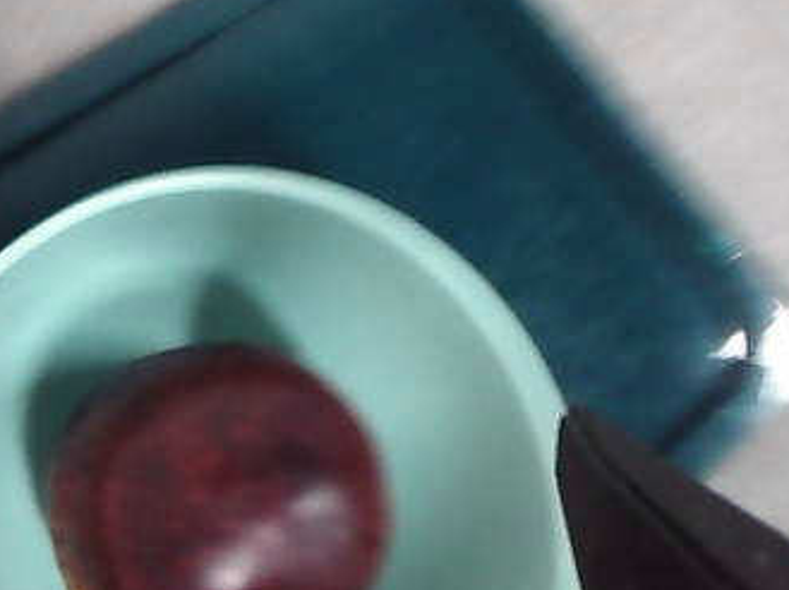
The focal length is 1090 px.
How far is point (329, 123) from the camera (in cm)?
26.9
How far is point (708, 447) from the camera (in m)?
0.261
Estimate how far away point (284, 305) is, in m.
0.242
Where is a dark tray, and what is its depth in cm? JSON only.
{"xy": [368, 56], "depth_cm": 27.7}
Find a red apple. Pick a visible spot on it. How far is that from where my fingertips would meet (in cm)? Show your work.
Where the fingertips would meet: at (269, 445), depth ≈ 12.3 cm
Red apple: at (219, 495), depth ≈ 19.3 cm
Forward = object depth - fingertip depth = 19.3 - 12.3 = 7.0 cm
Right of the fingertips ≈ -0.8 cm
Down from the fingertips ≈ 2.6 cm
Total distance = sqrt(forward^2 + right^2 + down^2) = sqrt(7.0^2 + (-0.8)^2 + 2.6^2) = 7.5 cm
